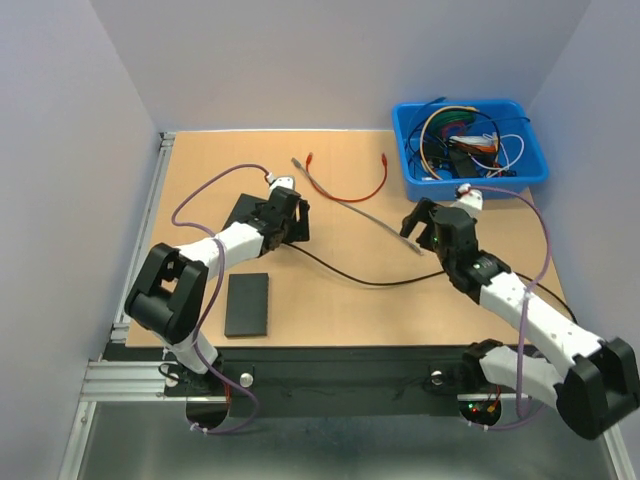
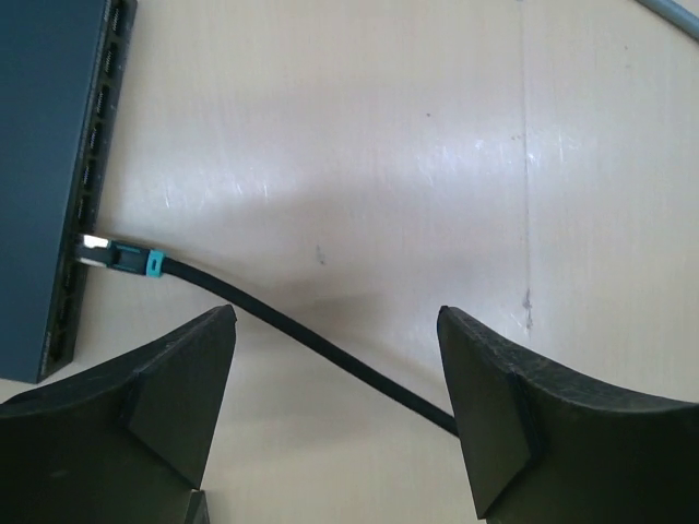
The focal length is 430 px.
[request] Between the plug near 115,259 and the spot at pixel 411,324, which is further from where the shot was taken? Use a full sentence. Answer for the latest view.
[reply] Out of the spot at pixel 411,324 and the plug near 115,259, the one further from the camera is the spot at pixel 411,324.
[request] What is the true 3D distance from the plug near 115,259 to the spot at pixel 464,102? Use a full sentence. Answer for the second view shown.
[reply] The straight-line distance between the plug near 115,259 and the spot at pixel 464,102 is 6.4 inches.
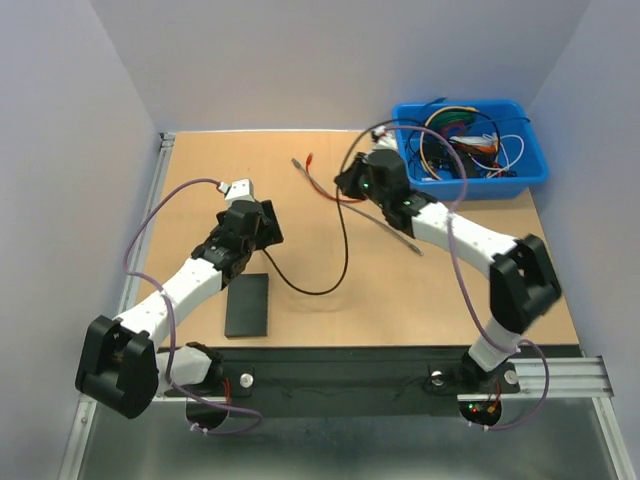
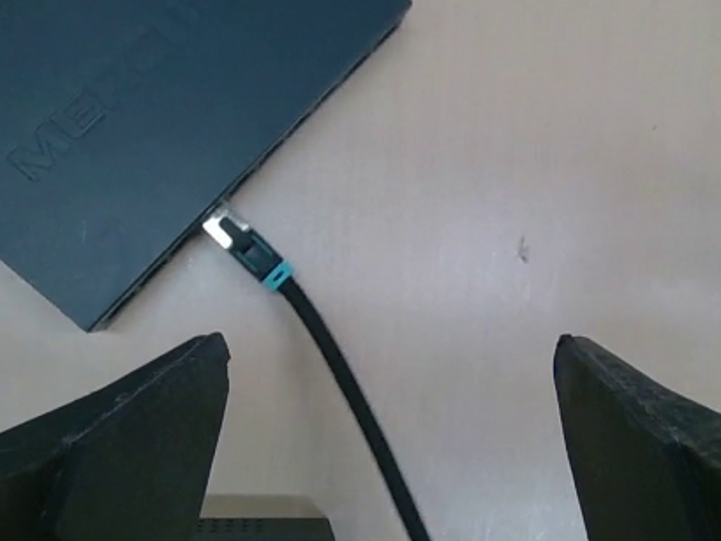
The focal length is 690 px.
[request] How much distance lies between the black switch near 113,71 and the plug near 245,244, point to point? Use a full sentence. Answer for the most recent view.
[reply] The real-world distance between the black switch near 113,71 and the plug near 245,244 is approximately 2.7 inches.
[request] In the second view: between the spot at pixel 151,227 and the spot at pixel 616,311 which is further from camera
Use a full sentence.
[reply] Of the spot at pixel 151,227 and the spot at pixel 616,311, the one with the larger depth is the spot at pixel 616,311.
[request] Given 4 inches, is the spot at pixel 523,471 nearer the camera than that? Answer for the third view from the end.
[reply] yep
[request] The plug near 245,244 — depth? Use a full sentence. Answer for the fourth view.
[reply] The plug near 245,244 lies at roughly 9.6 inches from the camera.
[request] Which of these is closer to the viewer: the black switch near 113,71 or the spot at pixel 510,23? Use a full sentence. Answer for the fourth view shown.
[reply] Between the black switch near 113,71 and the spot at pixel 510,23, the one closer to the camera is the black switch near 113,71.
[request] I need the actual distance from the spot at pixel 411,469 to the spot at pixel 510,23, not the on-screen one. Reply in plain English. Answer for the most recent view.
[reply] Straight-line distance, the spot at pixel 411,469 to the spot at pixel 510,23: 7.1 inches.
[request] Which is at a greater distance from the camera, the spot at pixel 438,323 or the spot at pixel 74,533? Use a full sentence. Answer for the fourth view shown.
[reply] Looking at the spot at pixel 438,323 and the spot at pixel 74,533, the one further back is the spot at pixel 438,323.
